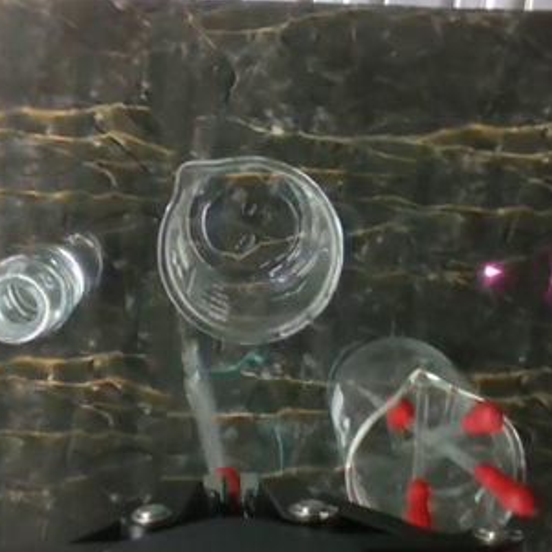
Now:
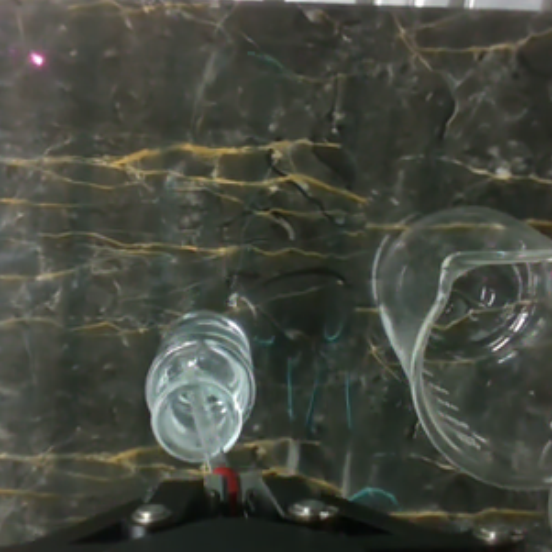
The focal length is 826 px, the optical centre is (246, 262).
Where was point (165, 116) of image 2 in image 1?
[7, 85]
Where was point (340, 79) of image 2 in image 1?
[144, 55]
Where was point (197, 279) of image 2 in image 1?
[38, 219]
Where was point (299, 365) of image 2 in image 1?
[125, 290]
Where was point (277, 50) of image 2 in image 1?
[93, 32]
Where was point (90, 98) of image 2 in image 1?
out of view
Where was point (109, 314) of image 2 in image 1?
out of view
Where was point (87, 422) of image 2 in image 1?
out of view
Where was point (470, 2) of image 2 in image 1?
out of view
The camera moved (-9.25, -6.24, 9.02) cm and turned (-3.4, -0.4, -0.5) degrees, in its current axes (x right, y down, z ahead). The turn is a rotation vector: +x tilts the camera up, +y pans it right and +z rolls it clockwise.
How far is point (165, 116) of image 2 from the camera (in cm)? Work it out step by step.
In image 1: (7, 85)
Lens distortion: small
Corrected for the turn = (7, 85) rotated by (3.4, 0.4, 0.5) degrees = (12, 31)
Parallax in x = 12 - 165 = -153 px
Pixels from centre = 12 - 246 = -234 px
Depth = (focal length * move right - pixels from centre * move ahead) / parallax = (826 * (-9.25) - (-234) * 9.02) / (-153) = (-7640.5 - (-2110.68)) / (-153) = -5529.82 / (-153) = 36.1 cm
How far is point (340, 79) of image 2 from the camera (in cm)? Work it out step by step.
In image 1: (144, 55)
Lens distortion: small
Corrected for the turn = (144, 55) rotated by (3.4, 0.4, 0.5) degrees = (150, 1)
Parallax in x = 150 - 340 = -190 px
Pixels from centre = 150 - 246 = -96 px
Depth = (focal length * move right - pixels from centre * move ahead) / parallax = (826 * (-9.25) - (-96) * 9.02) / (-190) = (-7640.5 - (-865.92)) / (-190) = -6774.58 / (-190) = 35.7 cm
